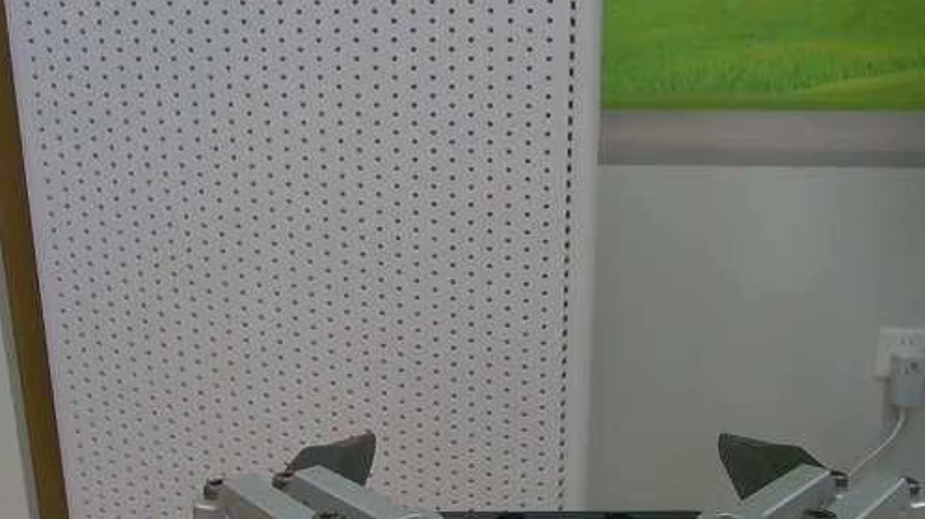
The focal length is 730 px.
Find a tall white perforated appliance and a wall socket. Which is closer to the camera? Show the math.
Tall white perforated appliance: at (308, 41), depth ≈ 64.8 cm
Wall socket: at (907, 343), depth ≈ 116.6 cm
Depths: 64.8 < 116.6
Closer: tall white perforated appliance
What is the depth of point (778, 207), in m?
1.150
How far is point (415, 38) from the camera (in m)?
0.639
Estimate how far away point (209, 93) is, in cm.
66.6
